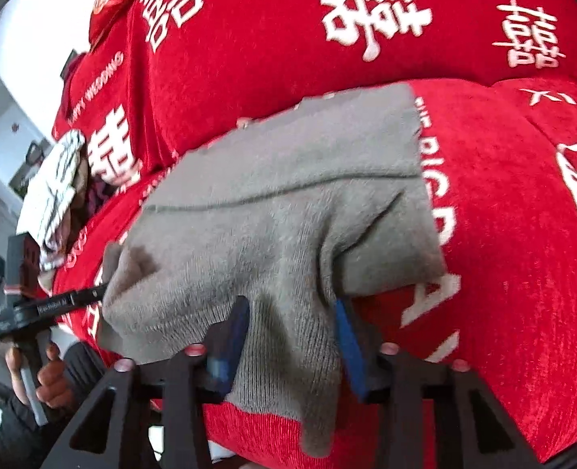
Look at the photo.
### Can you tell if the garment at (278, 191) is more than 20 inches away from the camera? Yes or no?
No.

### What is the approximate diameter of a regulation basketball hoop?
A regulation basketball hoop has an inner diameter of about 45 centimetres, or 18 inches.

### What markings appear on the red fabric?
White characters and lettering

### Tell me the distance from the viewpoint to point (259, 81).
In this image, the depth of point (259, 81) is roughly 16.0 inches.

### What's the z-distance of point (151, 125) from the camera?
The distance between the lens and point (151, 125) is 22.4 inches.

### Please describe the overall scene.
A grey knitted item lies partly folded on a red, fabric-covered surface with a matching red backing behind it. Dark gripper fingers reach in from the bottom of the view, and another gripper-like device is held by a hand at the left. Further cloth items are piled at the upper left.

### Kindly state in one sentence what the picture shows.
The picture shows dark gripper fingers in front of a grey knitted item resting on a red fabric-covered surface.

